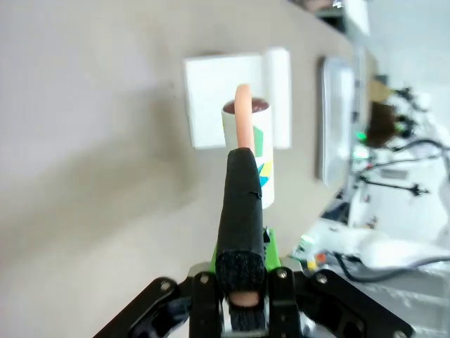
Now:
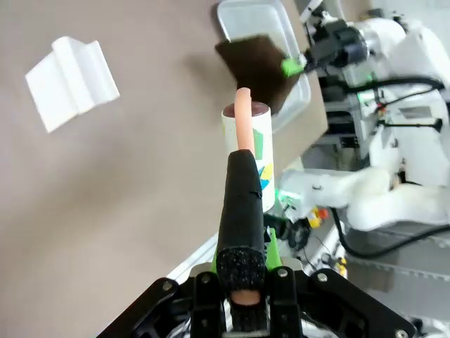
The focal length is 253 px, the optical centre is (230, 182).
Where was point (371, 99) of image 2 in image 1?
[365, 158]
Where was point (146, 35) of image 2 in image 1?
hidden
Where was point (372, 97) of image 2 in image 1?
[366, 157]
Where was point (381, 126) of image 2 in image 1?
[361, 182]
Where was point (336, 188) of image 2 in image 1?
[349, 238]
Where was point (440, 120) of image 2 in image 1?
[417, 185]
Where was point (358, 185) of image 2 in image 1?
[368, 239]
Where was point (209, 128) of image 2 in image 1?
[296, 172]
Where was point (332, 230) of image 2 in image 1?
hidden
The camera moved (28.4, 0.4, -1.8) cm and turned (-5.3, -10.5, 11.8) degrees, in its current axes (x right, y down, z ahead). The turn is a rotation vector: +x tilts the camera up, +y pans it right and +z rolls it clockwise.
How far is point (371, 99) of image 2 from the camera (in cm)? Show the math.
Match in image 1: (365, 158)
Lens distortion: too large to triangulate
Depth by eye ≈ 170.8 cm
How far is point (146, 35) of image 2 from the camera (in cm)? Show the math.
Match in image 1: hidden, so can't triangulate
Depth by eye ≈ 41.5 cm
